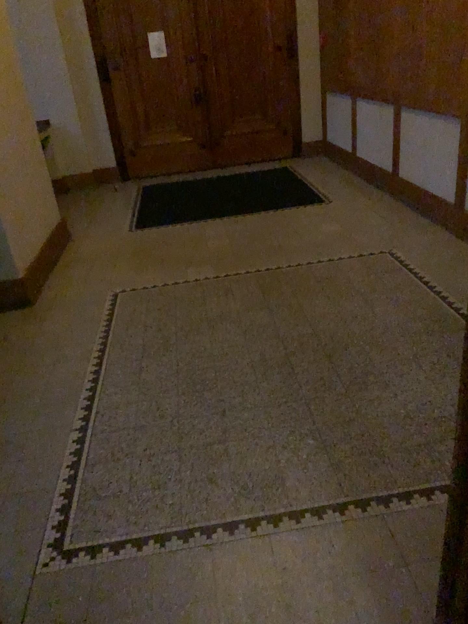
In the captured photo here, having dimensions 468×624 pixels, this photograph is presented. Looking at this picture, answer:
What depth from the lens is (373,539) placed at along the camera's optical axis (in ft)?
5.63

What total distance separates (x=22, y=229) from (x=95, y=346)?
4.36ft

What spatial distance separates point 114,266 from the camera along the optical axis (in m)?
4.35

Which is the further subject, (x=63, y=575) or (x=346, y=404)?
(x=346, y=404)

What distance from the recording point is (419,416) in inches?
87.9

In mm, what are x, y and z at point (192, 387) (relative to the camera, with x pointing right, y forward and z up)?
(-204, 2637, -417)

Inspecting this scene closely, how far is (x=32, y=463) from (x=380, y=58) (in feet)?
15.3

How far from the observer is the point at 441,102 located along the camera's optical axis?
4008mm

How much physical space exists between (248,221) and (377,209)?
4.02ft

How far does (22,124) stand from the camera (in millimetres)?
4047

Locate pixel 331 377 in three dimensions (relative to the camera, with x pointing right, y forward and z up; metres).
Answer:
(0.49, 2.57, -0.36)

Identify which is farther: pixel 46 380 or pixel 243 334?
pixel 243 334

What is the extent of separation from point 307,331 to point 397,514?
1352 mm

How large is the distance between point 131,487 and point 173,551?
1.21ft

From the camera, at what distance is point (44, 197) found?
4.28 metres

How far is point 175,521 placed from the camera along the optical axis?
1874 millimetres

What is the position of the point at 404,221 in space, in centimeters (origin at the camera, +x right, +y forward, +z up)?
(150, 456, 73)

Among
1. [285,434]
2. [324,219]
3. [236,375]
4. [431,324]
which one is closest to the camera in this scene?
[285,434]

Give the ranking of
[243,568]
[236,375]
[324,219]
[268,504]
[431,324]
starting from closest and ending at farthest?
[243,568]
[268,504]
[236,375]
[431,324]
[324,219]

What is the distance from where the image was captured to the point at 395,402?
7.68 feet

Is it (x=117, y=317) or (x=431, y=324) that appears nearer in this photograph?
(x=431, y=324)

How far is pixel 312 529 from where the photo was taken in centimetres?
178

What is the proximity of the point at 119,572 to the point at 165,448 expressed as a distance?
60cm
